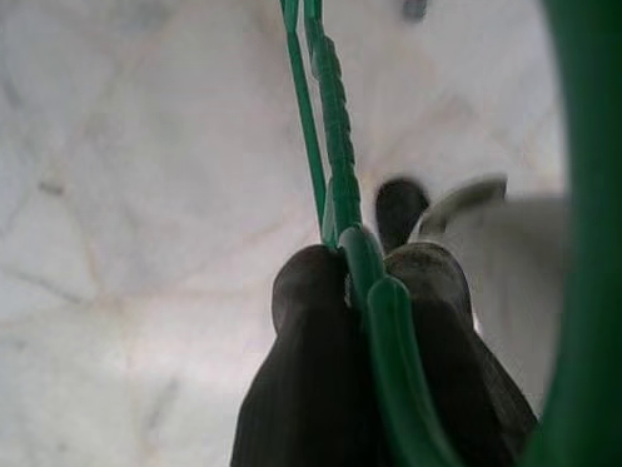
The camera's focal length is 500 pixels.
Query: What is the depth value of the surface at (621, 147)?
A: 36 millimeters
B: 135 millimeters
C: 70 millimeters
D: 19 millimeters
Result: C
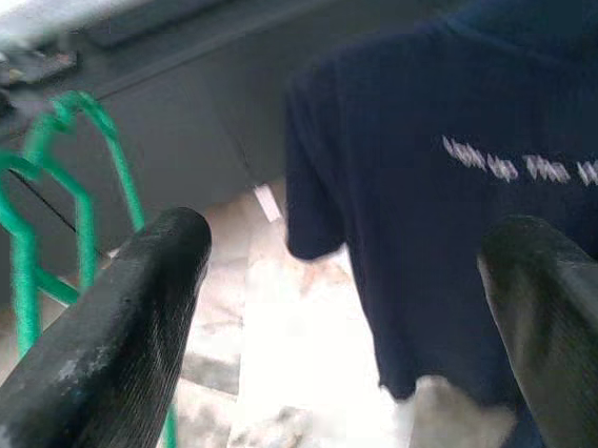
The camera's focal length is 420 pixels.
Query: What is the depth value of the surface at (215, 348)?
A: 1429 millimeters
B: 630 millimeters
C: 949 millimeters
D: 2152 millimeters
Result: C
